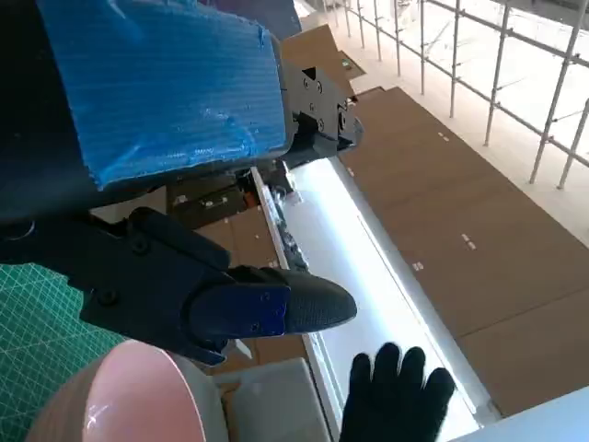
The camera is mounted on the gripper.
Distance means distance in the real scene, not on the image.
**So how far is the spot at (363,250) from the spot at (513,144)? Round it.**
6 ft

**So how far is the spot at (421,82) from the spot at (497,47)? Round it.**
3 ft

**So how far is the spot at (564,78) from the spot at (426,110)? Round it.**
3 ft

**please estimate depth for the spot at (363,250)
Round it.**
9 ft

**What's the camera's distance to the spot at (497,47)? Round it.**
10 ft

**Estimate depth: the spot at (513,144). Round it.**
10 ft

